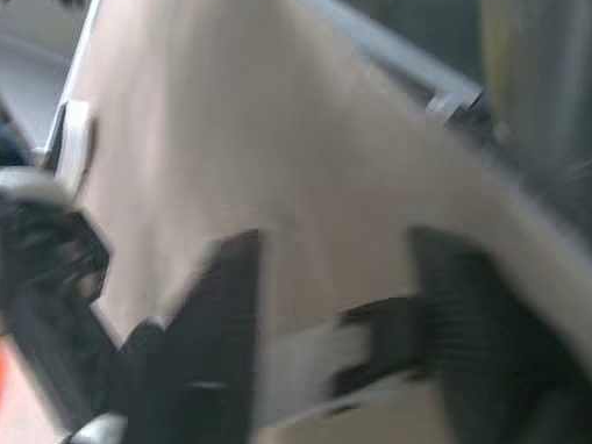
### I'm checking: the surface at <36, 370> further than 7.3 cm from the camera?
Yes

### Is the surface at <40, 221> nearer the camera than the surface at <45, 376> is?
No

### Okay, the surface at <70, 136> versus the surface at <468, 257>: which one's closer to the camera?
The surface at <468, 257> is the nearer one.

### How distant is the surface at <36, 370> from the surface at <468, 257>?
I get 15.2 cm.

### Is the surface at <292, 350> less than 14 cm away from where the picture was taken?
Yes

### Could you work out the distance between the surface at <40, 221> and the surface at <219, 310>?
It's about 14.5 cm.

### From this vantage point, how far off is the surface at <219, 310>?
Somewhere near 7.1 cm.

